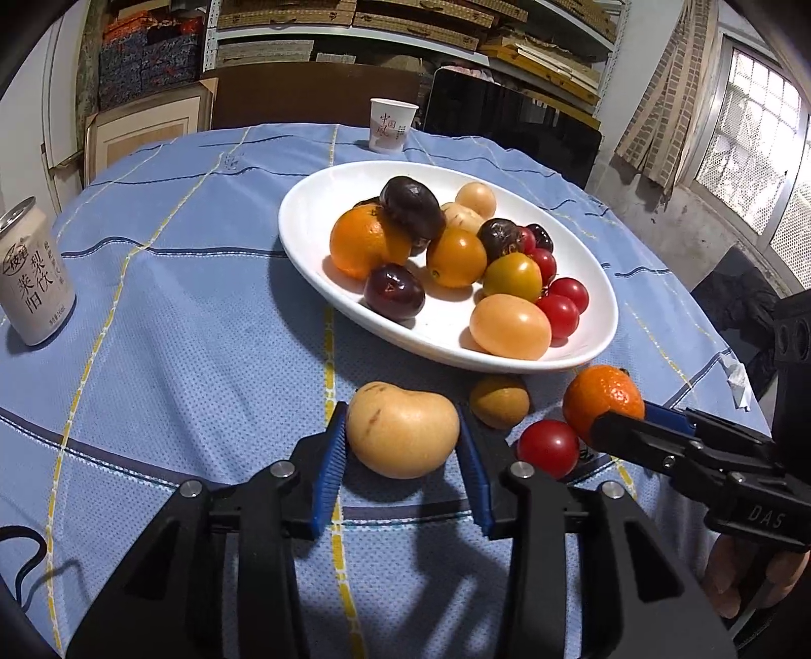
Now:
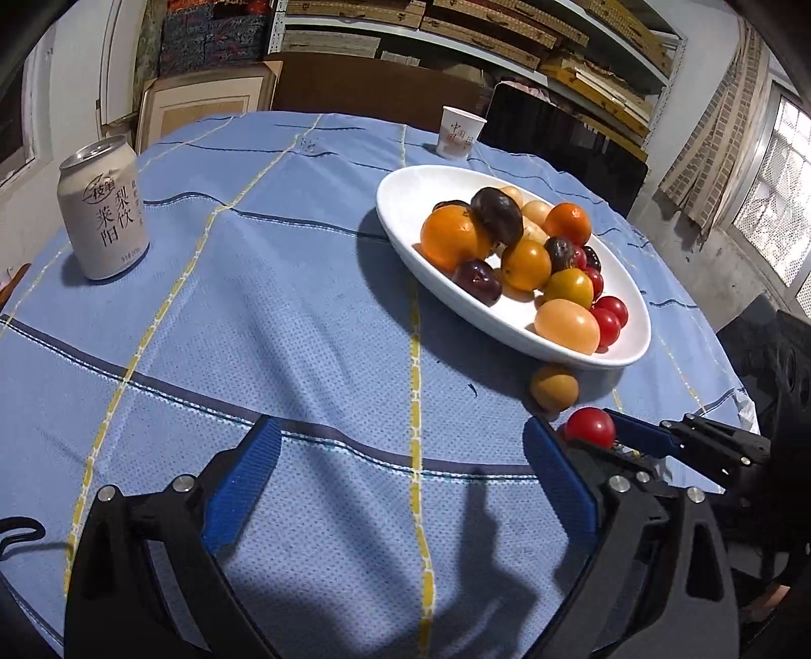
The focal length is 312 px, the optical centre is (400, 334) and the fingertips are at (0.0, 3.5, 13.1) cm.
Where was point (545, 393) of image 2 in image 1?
[487, 411]
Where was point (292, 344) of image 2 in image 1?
[192, 396]
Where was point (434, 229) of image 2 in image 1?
[341, 237]
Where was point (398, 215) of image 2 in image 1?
[307, 226]
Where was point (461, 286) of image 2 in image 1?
[367, 301]
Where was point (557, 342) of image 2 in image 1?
[493, 352]
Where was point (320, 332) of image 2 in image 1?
[224, 376]
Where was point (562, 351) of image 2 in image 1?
[499, 362]
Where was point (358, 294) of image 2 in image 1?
[267, 324]
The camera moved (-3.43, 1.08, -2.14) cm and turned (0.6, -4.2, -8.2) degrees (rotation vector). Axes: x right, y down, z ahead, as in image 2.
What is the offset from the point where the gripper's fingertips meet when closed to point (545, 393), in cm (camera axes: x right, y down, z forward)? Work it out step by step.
Match in image 1: (487, 411)
Lens distortion: too large to triangulate
Depth by eye ≈ 15.2 cm
Right of the camera ≈ 7.7 cm
Down from the camera ≈ 3.2 cm
From the fingertips = (right, down, depth) - fingertips = (7.7, 3.2, 15.2) - (0.0, 3.5, 13.1) = (7.7, -0.3, 2.1) cm
Would closing now pinch that exact spot? no
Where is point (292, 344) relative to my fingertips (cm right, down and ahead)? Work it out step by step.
Match in image 1: (192, 396)
Lens distortion: too large to triangulate
Depth by eye ≈ 14.4 cm
Right of the camera ≈ -5.2 cm
Down from the camera ≈ 0.5 cm
From the fingertips = (right, down, depth) - fingertips = (-5.2, 0.5, 14.4) - (0.0, 3.5, 13.1) = (-5.2, -3.0, 1.3) cm
Would closing now pinch that exact spot? no
